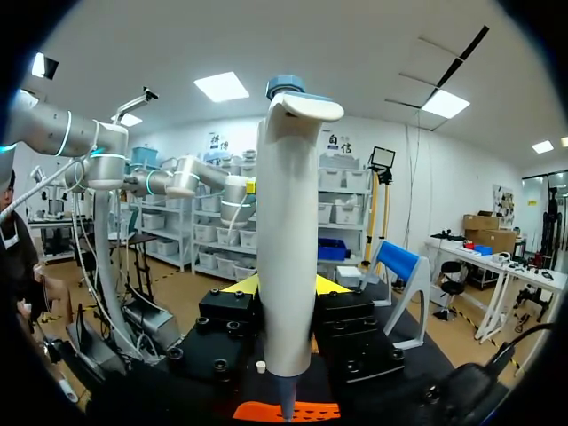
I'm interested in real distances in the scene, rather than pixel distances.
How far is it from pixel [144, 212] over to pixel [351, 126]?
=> 4.15 meters
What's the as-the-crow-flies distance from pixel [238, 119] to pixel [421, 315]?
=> 3.38 meters
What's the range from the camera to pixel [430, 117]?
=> 2.04 meters
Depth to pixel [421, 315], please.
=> 0.33 meters
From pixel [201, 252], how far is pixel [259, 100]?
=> 2.44 meters
